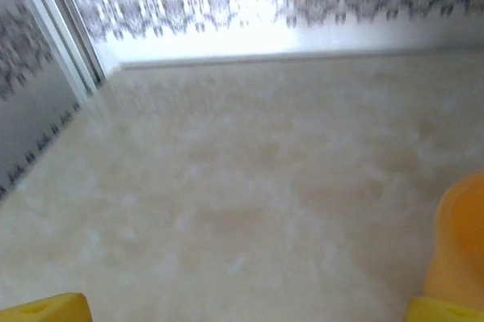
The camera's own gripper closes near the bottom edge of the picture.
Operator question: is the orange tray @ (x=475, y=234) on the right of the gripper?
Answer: yes
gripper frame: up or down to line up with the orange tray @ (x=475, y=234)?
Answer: down
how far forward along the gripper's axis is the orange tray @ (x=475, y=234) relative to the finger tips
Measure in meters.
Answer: approximately 0.09 meters
